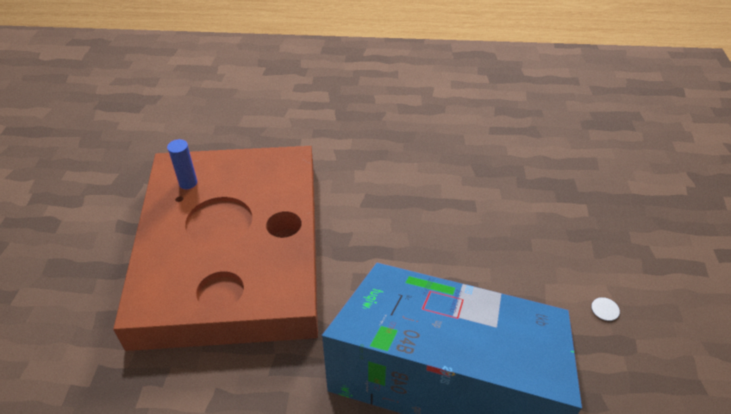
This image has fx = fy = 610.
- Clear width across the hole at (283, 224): 2.9 cm
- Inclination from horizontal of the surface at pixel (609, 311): 0°
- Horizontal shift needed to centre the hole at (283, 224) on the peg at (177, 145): 9.8 cm
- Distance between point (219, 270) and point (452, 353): 18.7 cm
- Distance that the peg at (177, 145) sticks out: 4.1 cm
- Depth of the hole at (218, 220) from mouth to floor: 0.5 cm
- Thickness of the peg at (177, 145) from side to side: 1.6 cm
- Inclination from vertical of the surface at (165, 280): 90°
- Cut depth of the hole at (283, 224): 2.2 cm
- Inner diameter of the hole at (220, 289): 3.4 cm
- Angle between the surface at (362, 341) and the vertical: 60°
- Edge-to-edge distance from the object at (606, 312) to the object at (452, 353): 1.8 cm
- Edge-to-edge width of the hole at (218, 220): 5.3 cm
